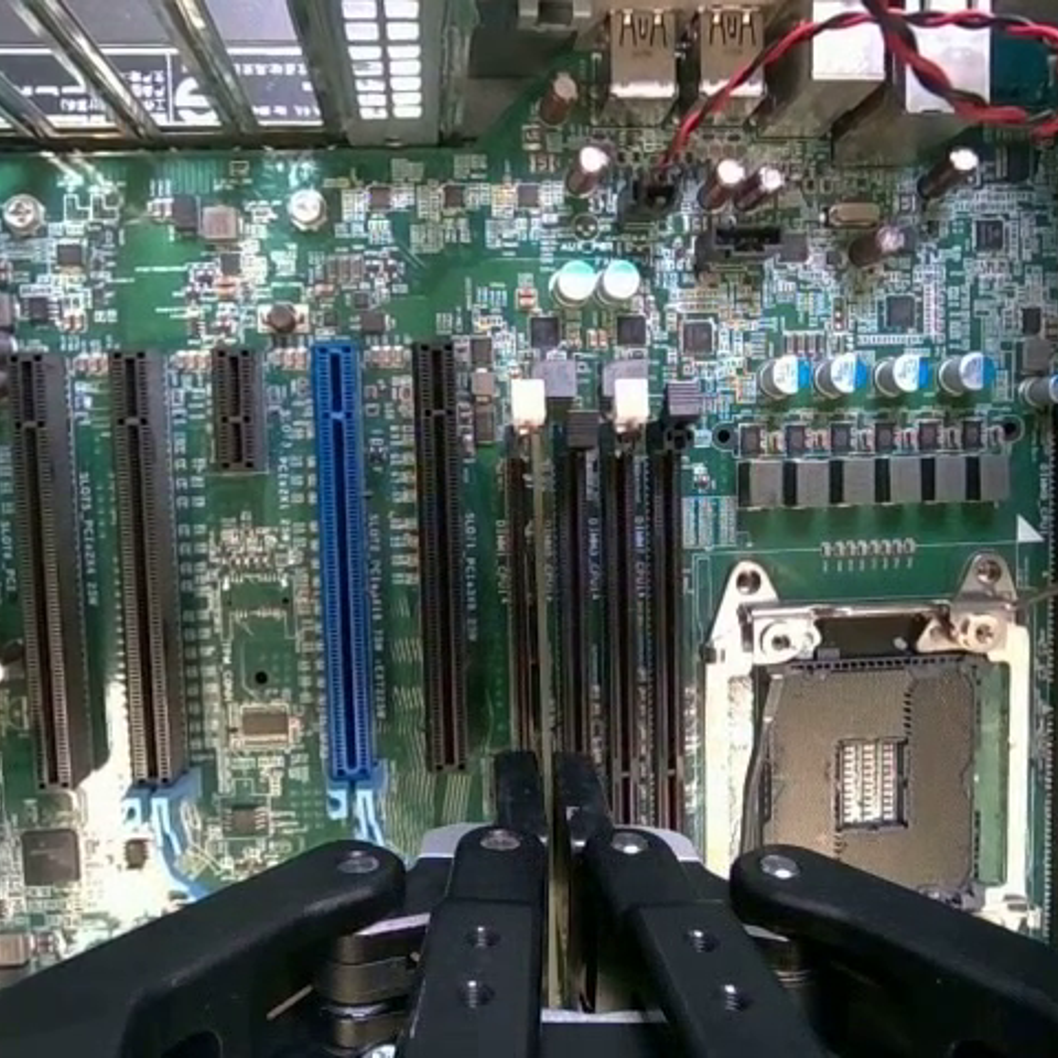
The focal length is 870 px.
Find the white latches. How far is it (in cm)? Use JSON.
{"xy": [530, 404], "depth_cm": 17.1}
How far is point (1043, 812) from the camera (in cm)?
20.2
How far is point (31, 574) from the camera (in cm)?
17.6
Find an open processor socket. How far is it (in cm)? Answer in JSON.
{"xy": [865, 748], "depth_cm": 19.6}
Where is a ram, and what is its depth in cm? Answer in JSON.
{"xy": [545, 662], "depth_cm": 18.6}
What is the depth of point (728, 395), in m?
0.191
